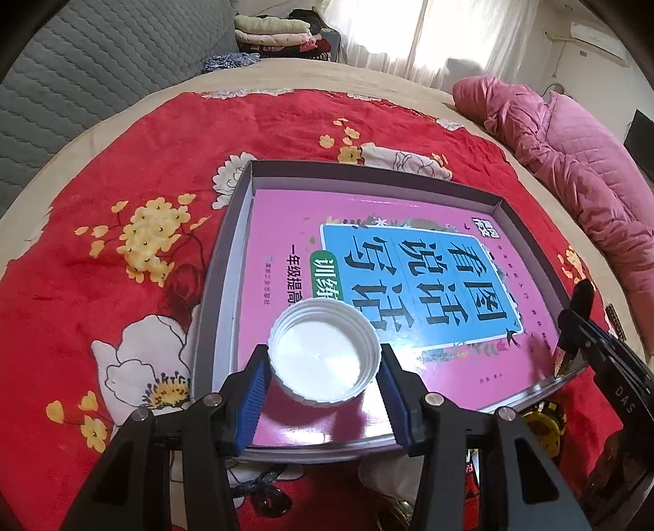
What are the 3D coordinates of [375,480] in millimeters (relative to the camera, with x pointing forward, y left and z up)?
(85, -23, -98)

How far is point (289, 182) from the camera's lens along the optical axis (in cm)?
23.3

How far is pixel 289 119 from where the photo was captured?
0.37m

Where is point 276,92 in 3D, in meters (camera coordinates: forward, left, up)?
(0.475, 0.112, 0.395)

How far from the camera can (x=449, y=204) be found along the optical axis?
10.54 inches

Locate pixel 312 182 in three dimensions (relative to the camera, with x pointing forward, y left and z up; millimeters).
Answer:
(237, 14, 80)

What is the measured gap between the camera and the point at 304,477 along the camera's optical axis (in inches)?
3.85

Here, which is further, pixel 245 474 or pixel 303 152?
pixel 303 152

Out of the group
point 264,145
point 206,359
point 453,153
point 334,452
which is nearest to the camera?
point 334,452

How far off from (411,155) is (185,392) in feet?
1.15

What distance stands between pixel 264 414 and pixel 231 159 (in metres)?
0.25

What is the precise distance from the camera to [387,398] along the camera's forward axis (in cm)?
8.7

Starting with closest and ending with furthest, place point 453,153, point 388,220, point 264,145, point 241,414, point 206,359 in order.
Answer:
1. point 241,414
2. point 206,359
3. point 388,220
4. point 264,145
5. point 453,153

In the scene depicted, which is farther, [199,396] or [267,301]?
[267,301]

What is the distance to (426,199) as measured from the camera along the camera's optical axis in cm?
26.2

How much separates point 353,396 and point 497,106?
1027mm

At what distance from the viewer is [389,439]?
0.11 metres

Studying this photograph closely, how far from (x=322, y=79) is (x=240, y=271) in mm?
875

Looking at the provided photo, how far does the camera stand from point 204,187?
0.22 metres

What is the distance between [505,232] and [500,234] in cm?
1.1

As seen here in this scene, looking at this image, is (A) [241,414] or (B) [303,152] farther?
(B) [303,152]

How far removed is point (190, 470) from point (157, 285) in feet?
0.54

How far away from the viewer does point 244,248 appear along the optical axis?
0.594 feet
